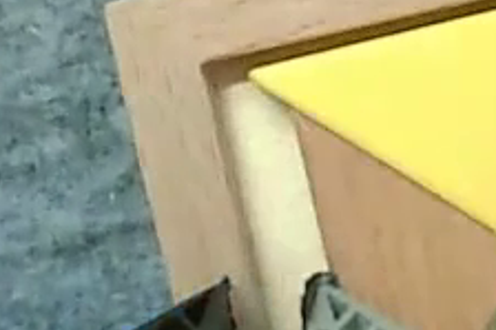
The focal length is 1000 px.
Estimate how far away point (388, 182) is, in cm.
12.1
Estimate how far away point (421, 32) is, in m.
0.12
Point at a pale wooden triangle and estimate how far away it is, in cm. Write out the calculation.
Position in the image: (410, 255)
Edges: (351, 291), (417, 184)
Size in the image = sqrt((417 - 351)^2 + (291 - 184)^2) = 126 px
Real size: about 1.6 cm
Depth = focal length * real size / size in the image = 1000 * 1.6 / 126 = 12.7 cm
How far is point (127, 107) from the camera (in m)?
0.12
